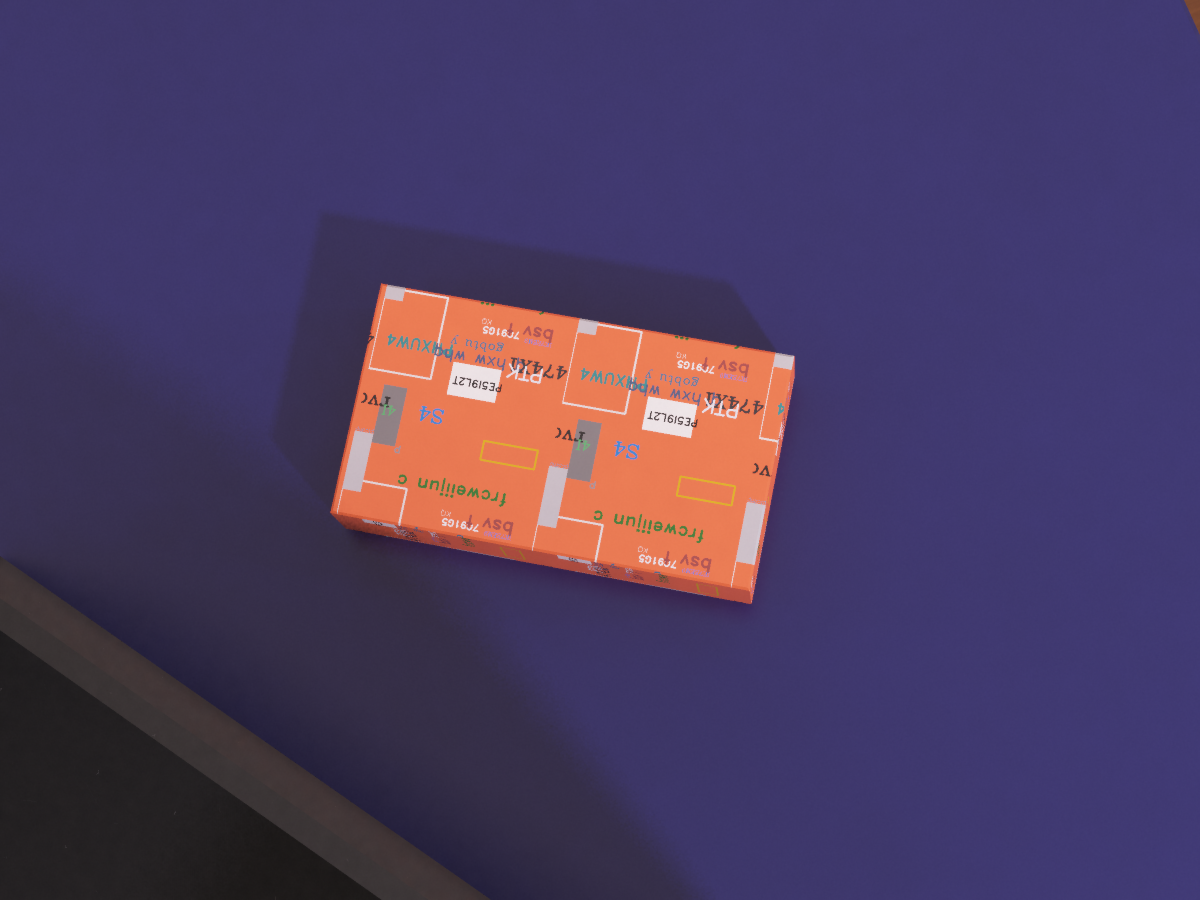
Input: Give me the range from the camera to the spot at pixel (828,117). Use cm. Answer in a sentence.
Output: The picture puts the spot at pixel (828,117) at a depth of 90.5 cm.
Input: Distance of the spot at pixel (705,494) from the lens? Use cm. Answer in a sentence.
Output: From the lens, the spot at pixel (705,494) is about 84.9 cm away.
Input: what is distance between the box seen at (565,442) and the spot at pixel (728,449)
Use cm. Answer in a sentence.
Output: The distance from the box seen at (565,442) to the spot at pixel (728,449) is 5.4 cm.
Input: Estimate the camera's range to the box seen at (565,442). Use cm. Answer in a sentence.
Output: From the lens, the box seen at (565,442) is about 85.6 cm away.
